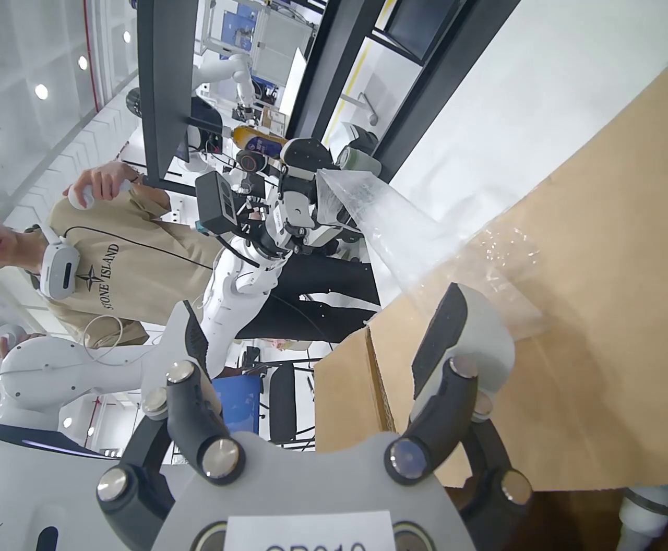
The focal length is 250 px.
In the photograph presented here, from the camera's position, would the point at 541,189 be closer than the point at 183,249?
Yes

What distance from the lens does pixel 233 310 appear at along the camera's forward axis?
46.9 cm

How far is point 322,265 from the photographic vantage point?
0.826 metres

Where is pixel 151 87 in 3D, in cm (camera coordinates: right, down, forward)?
(-32.1, -32.6, 42.0)

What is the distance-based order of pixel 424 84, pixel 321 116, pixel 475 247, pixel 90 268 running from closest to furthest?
pixel 475 247 → pixel 321 116 → pixel 90 268 → pixel 424 84

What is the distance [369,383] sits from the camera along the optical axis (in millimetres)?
196

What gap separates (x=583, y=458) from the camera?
0.264 ft

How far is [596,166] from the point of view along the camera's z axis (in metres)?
0.091

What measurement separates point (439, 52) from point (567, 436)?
1005 millimetres

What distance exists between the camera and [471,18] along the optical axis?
62.9 centimetres

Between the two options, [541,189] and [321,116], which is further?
[321,116]

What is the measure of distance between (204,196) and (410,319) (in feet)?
0.841

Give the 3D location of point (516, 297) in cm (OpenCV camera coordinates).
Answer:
(8.3, 1.2, 11.2)

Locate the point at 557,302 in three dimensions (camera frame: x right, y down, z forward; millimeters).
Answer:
(91, 13, 98)

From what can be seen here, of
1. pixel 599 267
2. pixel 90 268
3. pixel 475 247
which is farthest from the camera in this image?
pixel 90 268

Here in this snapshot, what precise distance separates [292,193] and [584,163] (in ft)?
0.953

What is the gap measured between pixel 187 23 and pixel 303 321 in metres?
0.816

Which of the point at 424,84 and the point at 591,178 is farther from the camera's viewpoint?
the point at 424,84

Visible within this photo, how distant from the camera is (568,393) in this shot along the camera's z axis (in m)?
0.089

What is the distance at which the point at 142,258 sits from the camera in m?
0.680

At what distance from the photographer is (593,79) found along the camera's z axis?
0.214 metres

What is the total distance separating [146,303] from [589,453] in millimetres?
836

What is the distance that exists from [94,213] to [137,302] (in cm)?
29.7
